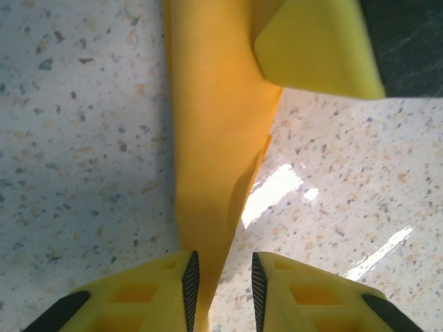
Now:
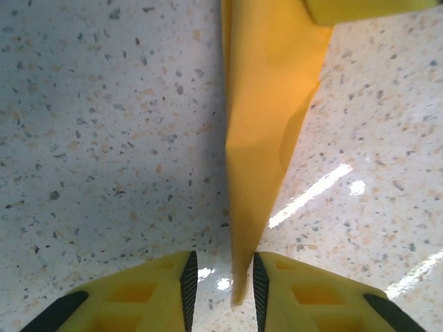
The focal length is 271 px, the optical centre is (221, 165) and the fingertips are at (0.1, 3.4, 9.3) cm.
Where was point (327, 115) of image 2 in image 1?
[275, 169]
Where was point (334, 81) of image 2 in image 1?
[282, 136]
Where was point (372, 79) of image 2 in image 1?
[316, 134]
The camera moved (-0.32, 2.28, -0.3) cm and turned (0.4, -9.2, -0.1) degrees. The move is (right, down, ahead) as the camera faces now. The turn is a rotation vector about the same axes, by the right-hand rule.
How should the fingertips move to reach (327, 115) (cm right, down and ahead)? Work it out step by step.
Same point in image 1: (275, 169)
Lens distortion: small
With the camera's turn undone = (275, 169) rotated by (-0.4, 9.2, 0.1) degrees = (322, 171)
Parallax in y = 171 - 115 = 56 px
Pixels from centre = 171 - 165 = 6 px
Depth = (focal length * move down - pixels from centre * move ahead) / parallax = (271 * 2.28 - 6 * (-0.3)) / 56 = (617.88 - (-1.8)) / 56 = 619.68 / 56 = 11.1 cm
Right of the camera = (x - centre x) * depth / focal length = (327 - 221) * 11.1 / 271 = 4.3 cm
Down from the camera = (y - centre y) * depth / focal length = (115 - 165) * 11.1 / 271 = -2.0 cm
Offset = (right, down, depth) - fingertips = (4.3, -2.0, 11.1) - (0.1, 3.4, 9.3) = (4.2, -5.4, 1.8) cm
Would closing now pinch that exact spot? no
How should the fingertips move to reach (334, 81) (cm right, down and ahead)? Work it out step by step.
Same point in image 1: (282, 136)
Lens distortion: small
With the camera's turn undone = (282, 136) rotated by (-0.4, 9.2, 0.1) degrees = (330, 137)
Parallax in y = 137 - 81 = 56 px
Pixels from centre = 137 - 165 = -28 px
Depth = (focal length * move down - pixels from centre * move ahead) / parallax = (271 * 2.28 - (-28) * (-0.3)) / 56 = (617.88 - 8.4) / 56 = 609.48 / 56 = 10.9 cm
Right of the camera = (x - centre x) * depth / focal length = (334 - 221) * 10.9 / 271 = 4.5 cm
Down from the camera = (y - centre y) * depth / focal length = (81 - 165) * 10.9 / 271 = -3.4 cm
Offset = (right, down, depth) - fingertips = (4.5, -3.4, 10.9) - (0.1, 3.4, 9.3) = (4.4, -6.8, 1.6) cm
Would closing now pinch that exact spot? no
